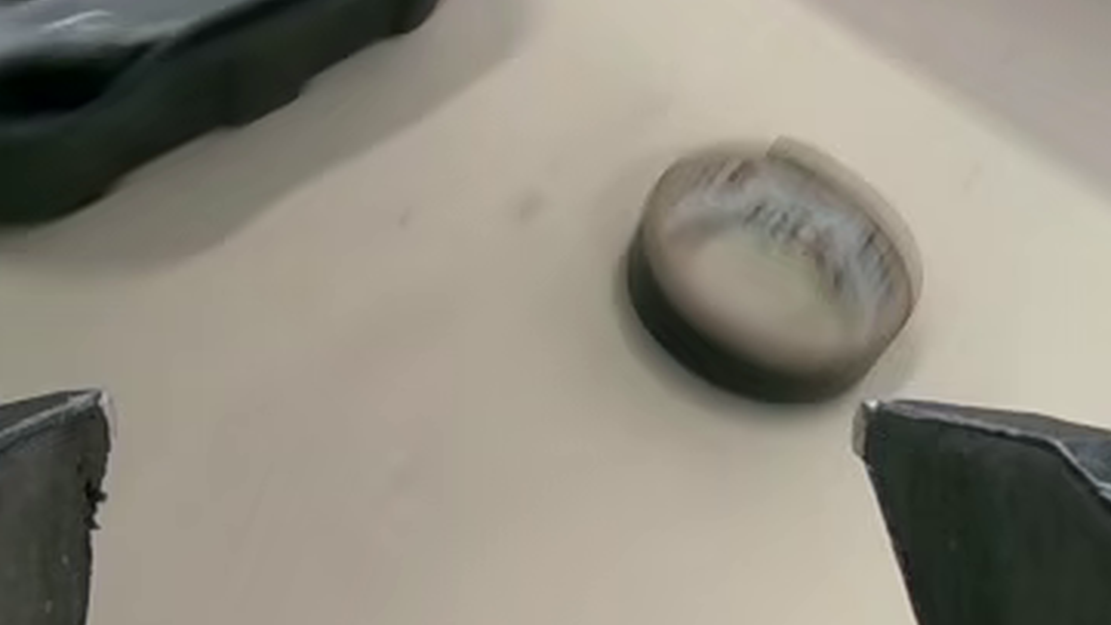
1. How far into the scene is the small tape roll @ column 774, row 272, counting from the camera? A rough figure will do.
Close to 22 centimeters.
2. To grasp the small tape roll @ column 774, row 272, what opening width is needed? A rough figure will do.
Maybe 5 centimeters.
